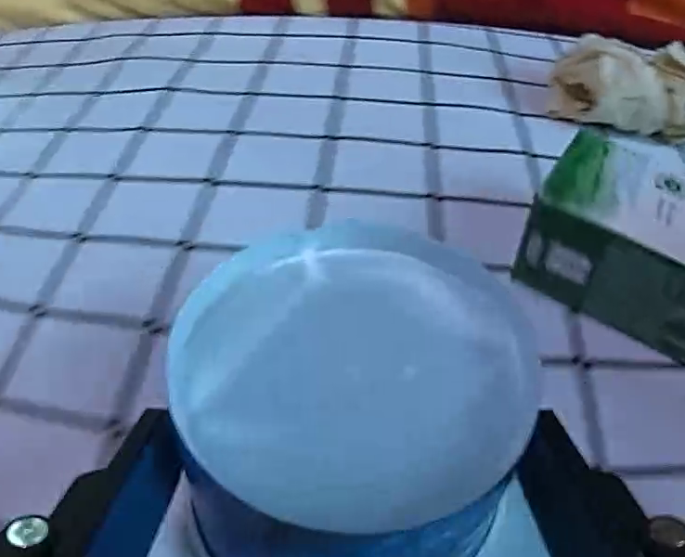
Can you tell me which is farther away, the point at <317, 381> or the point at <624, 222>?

point at <624, 222>

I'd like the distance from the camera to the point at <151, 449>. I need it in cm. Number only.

9.9

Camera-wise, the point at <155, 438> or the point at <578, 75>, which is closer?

point at <155, 438>

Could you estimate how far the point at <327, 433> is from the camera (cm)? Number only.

9.4

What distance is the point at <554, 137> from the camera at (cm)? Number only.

25.8

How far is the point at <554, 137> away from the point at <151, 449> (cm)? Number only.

23.4

